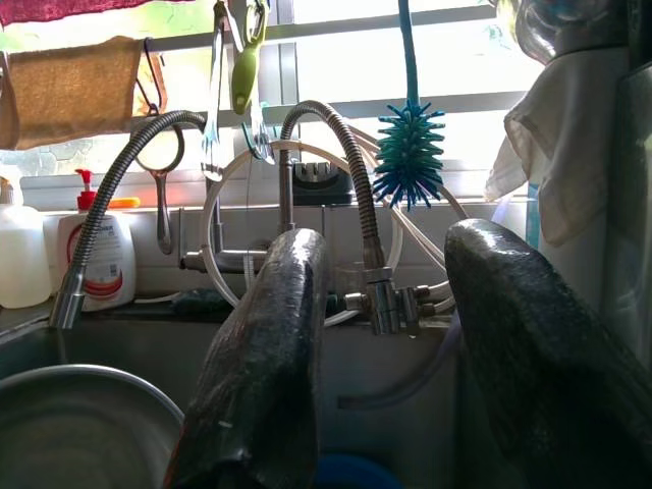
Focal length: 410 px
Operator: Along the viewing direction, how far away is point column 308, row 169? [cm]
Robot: ~53.3 cm
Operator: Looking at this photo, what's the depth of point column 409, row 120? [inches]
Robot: ~13.4 in
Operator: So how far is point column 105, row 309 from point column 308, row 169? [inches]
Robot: ~13.3 in
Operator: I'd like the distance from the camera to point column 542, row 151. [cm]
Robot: ~36.7 cm
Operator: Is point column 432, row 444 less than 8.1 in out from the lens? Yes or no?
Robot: no
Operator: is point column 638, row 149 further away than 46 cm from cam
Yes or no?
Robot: no
